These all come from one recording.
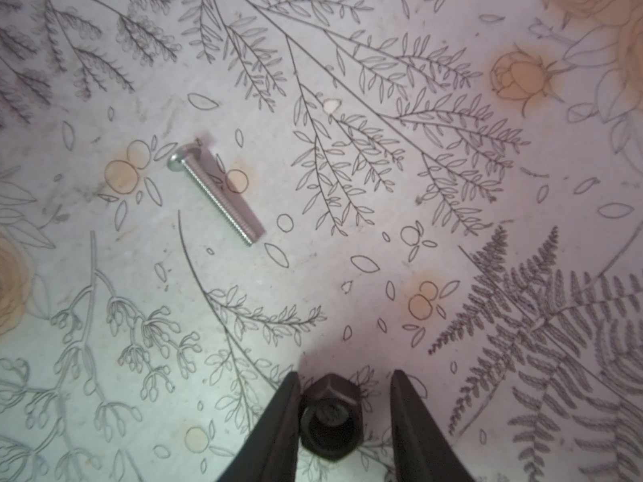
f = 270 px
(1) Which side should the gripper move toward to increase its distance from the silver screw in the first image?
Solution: right
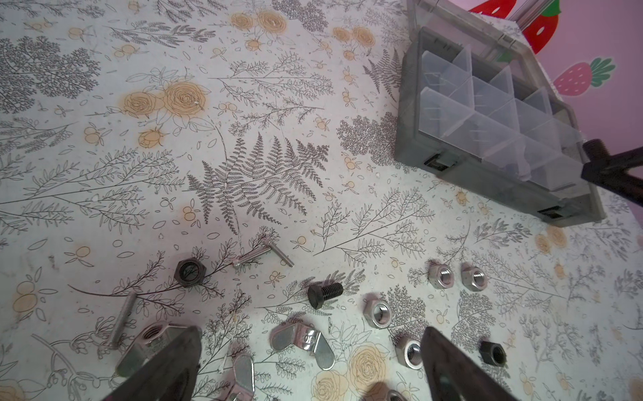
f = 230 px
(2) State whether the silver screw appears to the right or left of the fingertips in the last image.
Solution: left
